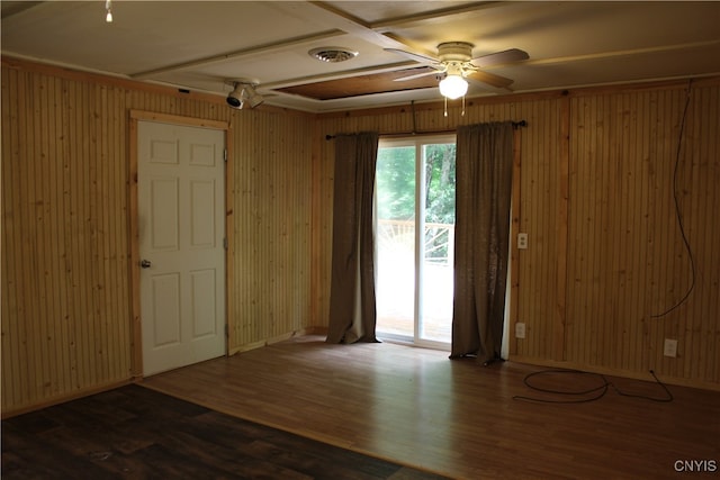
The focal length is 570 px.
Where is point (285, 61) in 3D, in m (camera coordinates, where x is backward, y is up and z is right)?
(-3.87, 1.22, -0.51)

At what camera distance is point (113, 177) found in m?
4.36

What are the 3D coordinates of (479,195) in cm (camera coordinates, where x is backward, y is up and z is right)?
(-515, 41, 109)

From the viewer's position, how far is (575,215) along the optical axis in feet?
15.9

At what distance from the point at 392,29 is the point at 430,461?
2408mm

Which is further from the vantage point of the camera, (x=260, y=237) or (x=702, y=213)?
(x=260, y=237)

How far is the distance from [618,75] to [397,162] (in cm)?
221

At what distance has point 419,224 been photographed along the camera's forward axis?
5652 millimetres

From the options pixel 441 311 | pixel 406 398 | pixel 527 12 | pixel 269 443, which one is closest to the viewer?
pixel 527 12

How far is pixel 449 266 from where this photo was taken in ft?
18.1

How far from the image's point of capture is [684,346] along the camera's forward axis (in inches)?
176

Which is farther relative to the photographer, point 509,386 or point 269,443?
point 509,386

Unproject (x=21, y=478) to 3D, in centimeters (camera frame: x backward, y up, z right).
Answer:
(-304, -128, -181)

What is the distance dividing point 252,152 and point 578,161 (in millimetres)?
3004

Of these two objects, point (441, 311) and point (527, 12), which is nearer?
point (527, 12)

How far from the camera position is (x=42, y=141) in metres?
3.92

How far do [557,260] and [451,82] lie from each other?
2279mm

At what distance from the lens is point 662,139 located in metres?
4.49

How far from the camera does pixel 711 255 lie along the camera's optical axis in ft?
14.3

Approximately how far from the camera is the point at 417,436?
11.7ft

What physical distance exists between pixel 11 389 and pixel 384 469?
8.43 ft

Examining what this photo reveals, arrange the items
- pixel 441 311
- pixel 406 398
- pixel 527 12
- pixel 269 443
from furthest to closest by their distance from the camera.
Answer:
pixel 441 311
pixel 406 398
pixel 269 443
pixel 527 12

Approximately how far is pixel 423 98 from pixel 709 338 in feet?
10.3
